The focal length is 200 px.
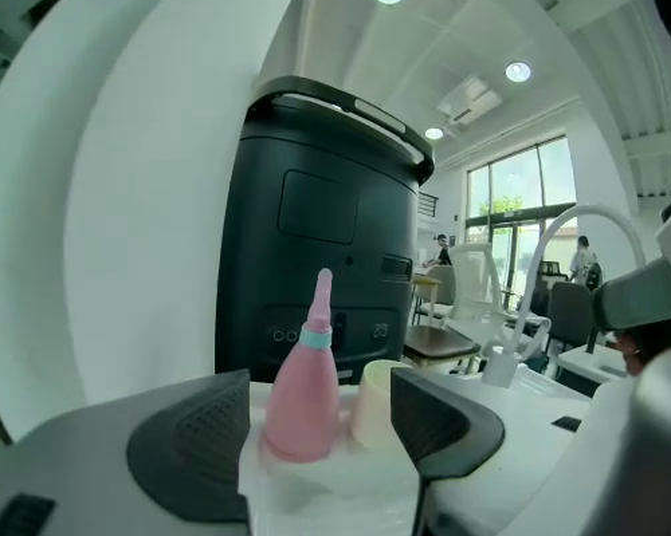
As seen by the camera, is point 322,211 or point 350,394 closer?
point 350,394

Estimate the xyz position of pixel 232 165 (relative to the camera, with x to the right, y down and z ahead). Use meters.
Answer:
(-0.154, -0.159, 0.271)

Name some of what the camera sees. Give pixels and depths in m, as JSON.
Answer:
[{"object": "bottle", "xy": [305, 393], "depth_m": 0.176}, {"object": "cup", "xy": [373, 404], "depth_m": 0.205}]

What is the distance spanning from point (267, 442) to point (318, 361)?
0.122 m

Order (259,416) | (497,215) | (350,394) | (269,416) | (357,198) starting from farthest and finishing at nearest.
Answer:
(497,215) → (357,198) → (350,394) → (259,416) → (269,416)

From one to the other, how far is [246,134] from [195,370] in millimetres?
414

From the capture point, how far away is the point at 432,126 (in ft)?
16.064

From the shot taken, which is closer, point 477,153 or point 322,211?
point 322,211

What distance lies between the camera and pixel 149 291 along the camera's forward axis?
0.113m

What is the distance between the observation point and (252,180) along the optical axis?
1.103 ft

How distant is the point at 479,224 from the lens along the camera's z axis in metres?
5.254

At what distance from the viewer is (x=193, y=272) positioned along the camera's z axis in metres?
0.193

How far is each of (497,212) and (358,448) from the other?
6541 millimetres

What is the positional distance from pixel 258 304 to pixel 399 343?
15.70 inches

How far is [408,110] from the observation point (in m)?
4.583

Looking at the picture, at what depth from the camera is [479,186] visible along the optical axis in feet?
17.180

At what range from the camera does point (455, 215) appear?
5777 mm

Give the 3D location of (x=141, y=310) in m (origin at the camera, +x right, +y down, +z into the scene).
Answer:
(-0.132, 0.028, 0.103)
